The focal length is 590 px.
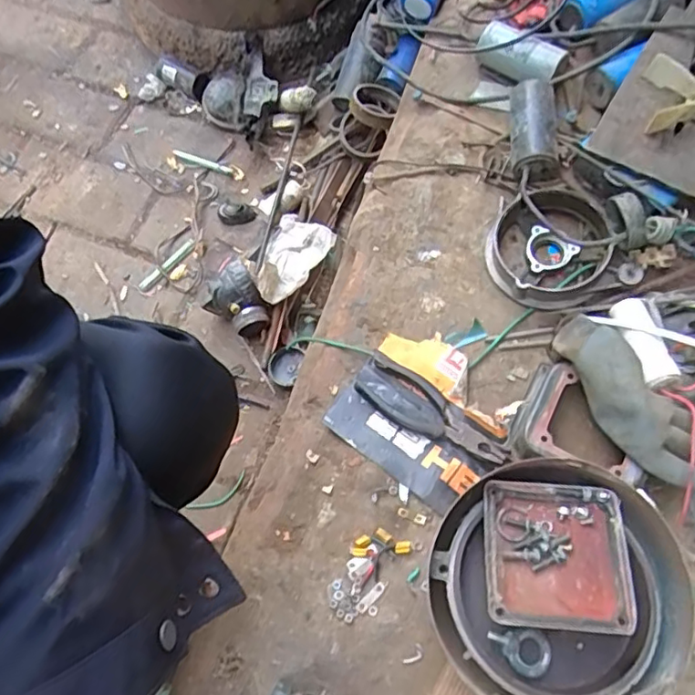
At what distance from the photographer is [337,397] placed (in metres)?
0.629

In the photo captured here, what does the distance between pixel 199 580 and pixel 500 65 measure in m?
0.700

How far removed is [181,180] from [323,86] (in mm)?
301

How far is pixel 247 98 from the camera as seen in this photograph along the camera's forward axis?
0.949 m

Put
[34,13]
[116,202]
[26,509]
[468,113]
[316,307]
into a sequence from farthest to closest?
[34,13] → [116,202] → [316,307] → [468,113] → [26,509]

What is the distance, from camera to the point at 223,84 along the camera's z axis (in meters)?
0.967

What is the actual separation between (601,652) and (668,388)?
24.0 centimetres

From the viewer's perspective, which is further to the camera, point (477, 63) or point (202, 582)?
point (477, 63)

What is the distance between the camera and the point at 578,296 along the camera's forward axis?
0.620 meters

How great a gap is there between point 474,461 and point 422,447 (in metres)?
0.053

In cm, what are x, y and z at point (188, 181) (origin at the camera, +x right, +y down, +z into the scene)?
(-25.5, -26.6, 94.0)

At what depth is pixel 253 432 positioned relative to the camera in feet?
2.529

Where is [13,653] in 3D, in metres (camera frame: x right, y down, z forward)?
(-0.134, 0.123, 0.235)

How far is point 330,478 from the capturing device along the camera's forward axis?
0.587 meters

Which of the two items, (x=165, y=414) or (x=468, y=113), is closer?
(x=165, y=414)

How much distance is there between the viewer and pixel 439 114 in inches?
29.93

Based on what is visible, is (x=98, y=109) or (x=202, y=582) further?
(x=98, y=109)

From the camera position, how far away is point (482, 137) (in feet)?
2.406

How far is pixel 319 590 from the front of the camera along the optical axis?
539 millimetres

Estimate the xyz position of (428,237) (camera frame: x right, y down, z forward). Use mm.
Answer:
(94, -129, 685)

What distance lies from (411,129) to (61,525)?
656 millimetres

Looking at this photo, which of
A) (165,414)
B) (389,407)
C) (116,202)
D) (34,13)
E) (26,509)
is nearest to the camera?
(26,509)

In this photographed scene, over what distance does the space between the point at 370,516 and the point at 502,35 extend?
2.010ft
